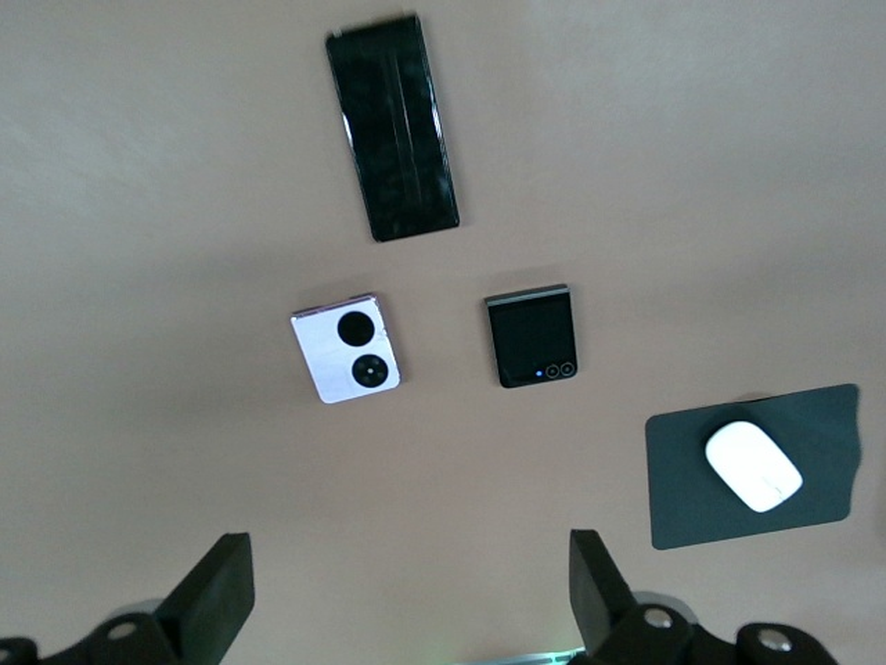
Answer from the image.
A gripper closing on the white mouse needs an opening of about 5.9 cm.
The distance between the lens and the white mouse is 50.6 cm.
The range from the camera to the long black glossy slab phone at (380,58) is 39.3 cm.
